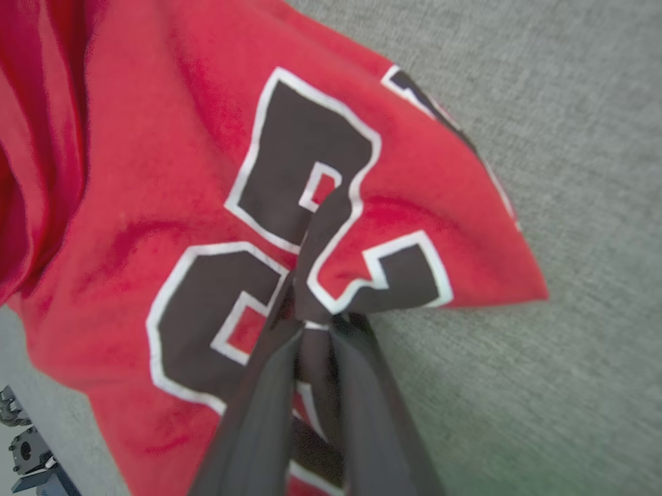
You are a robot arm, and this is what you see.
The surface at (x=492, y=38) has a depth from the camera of 8 centimetres.
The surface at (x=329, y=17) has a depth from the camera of 10 centimetres.
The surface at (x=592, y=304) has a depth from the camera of 7 centimetres.
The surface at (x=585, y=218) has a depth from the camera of 7 centimetres.
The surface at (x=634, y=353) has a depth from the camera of 7 centimetres.
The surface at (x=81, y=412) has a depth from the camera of 13 centimetres.
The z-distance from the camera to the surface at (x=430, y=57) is 9 centimetres.
